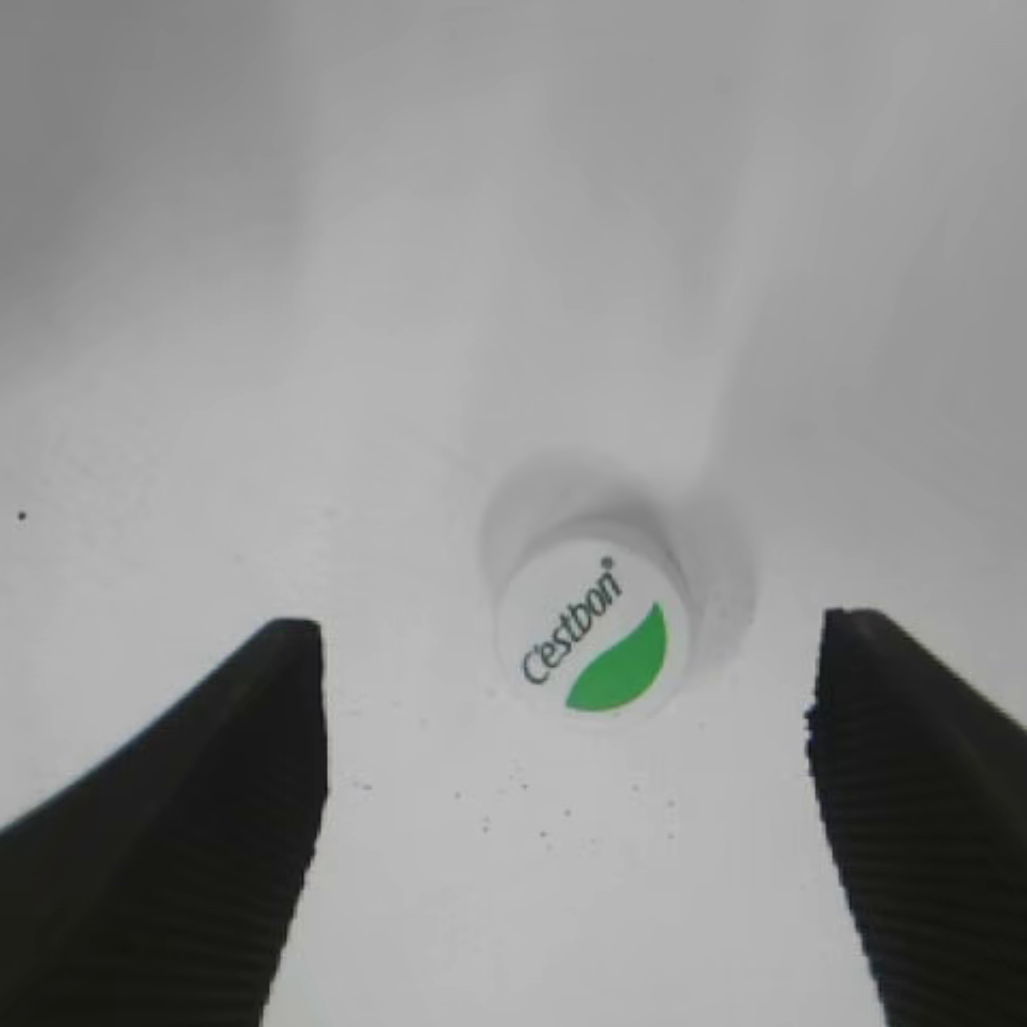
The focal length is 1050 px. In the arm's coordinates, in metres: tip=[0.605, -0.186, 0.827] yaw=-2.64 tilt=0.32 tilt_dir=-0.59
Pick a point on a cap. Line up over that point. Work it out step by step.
Cap: at (595, 623)
Where the gripper would land: (602, 618)
Offset right in the image ≈ -0.001 m
Offset up in the image ≈ 0.000 m
Image right, in the arm's axes = (cos(yaw), sin(yaw)) = (cos(-2.64), sin(-2.64)) = (-0.877, -0.481)
Image up, in the arm's axes = (-sin(yaw), cos(yaw)) = (0.481, -0.877)
Move = offset right × image right + offset up × image up = -0.001 × (-0.877, -0.481) + 0.000 × (0.481, -0.877) = (0.001, 0.000) m
Goal = tip + move = (0.605, -0.186) + (0.001, 0.000) = (0.606, -0.186) m
Length of the move = √(0.001² + 0.000²) = 0.001 m
Already lined up (within 0.02 m)? 0.001 < 0.02, so yes
